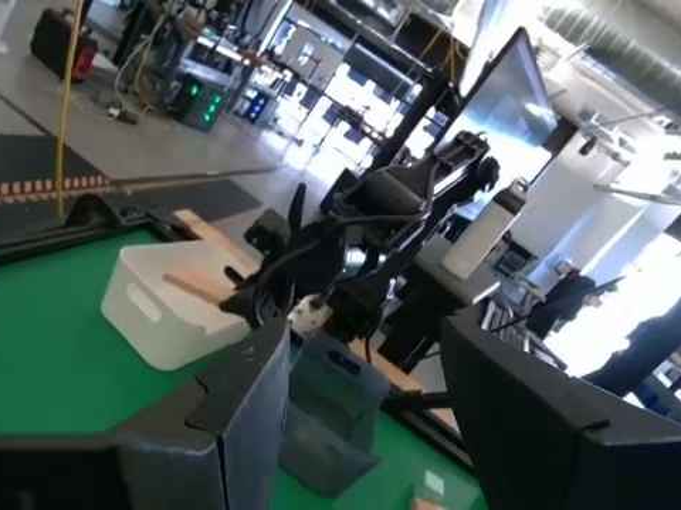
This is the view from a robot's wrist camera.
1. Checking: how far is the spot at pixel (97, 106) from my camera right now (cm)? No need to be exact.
Estimated at 350 centimeters.
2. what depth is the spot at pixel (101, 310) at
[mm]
Maybe 531 millimeters.
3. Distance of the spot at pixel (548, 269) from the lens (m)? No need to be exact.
5.15 meters, roughly.
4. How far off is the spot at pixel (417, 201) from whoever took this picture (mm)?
The depth is 481 millimeters.
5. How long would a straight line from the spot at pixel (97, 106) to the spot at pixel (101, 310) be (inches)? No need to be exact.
It's about 141 inches.
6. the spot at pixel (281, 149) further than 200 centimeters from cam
Yes
